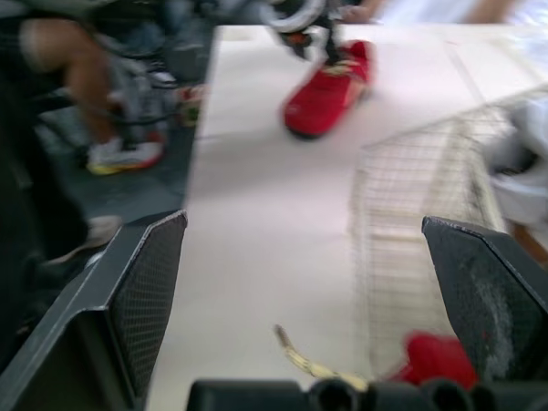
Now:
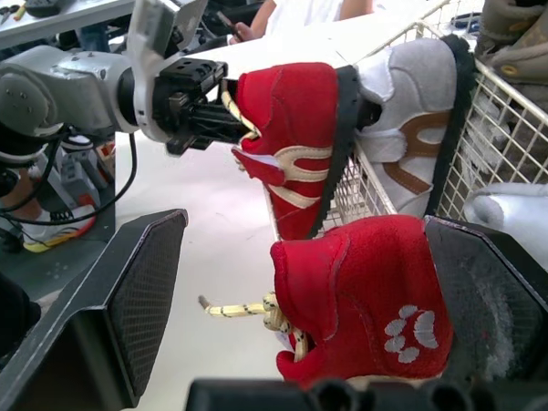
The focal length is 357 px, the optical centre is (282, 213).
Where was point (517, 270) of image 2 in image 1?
on the gripper
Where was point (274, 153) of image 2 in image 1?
moved
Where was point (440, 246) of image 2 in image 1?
on the gripper
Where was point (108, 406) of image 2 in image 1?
on the gripper
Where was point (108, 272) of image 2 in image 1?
on the gripper
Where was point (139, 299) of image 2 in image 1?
on the gripper
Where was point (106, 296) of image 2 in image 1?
on the gripper
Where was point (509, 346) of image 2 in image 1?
on the gripper
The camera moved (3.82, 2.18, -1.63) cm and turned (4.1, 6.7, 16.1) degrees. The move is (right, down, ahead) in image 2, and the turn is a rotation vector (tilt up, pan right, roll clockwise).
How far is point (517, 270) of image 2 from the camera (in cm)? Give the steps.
Same point in image 1: it moves with the camera, so can't triangulate
Depth by eye ≈ 6.7 cm
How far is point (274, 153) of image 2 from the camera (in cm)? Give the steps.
Same point in image 1: it moved, so can't triangulate
Depth by eye ≈ 22.4 cm
